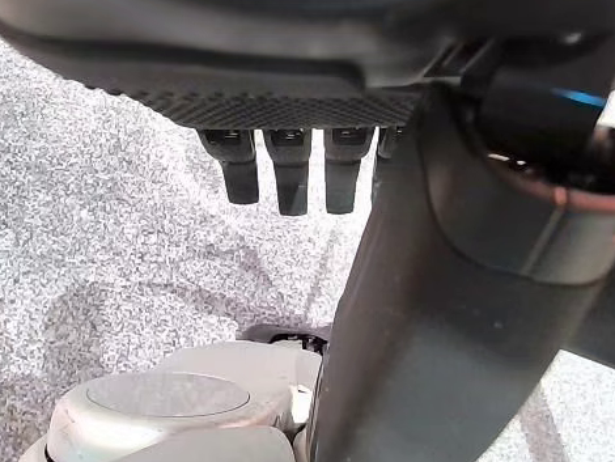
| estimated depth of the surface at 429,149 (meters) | 0.054 |
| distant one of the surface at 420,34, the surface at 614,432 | surface at 614,432 |
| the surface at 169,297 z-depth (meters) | 0.464 |
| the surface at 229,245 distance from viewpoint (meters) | 0.484 |
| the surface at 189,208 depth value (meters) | 0.491 |
